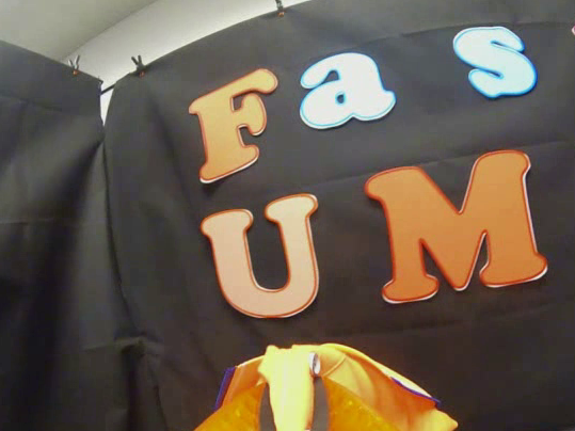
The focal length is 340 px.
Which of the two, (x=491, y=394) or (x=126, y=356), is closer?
(x=491, y=394)

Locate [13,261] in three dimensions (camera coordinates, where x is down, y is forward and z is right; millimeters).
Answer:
(109, 585, -623)

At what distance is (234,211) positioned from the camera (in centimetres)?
83.3

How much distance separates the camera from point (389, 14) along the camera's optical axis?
0.758 metres

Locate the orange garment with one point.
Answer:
(347, 424)

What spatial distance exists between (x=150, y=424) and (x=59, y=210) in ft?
2.416

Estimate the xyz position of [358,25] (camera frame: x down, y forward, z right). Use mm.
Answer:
(-601, 787, 191)

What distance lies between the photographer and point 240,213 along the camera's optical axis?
825 mm

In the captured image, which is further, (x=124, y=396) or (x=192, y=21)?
(x=192, y=21)

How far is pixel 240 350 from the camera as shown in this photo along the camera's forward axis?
804 millimetres

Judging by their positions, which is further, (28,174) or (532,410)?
(28,174)

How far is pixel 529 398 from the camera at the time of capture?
53.8cm

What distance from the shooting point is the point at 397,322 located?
2.223 feet

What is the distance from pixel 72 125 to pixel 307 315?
91.9 centimetres

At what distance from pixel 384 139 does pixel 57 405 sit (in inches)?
42.03

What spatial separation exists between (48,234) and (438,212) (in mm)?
914

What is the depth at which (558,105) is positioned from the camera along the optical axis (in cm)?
57.8

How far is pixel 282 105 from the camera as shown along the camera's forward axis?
2.727ft
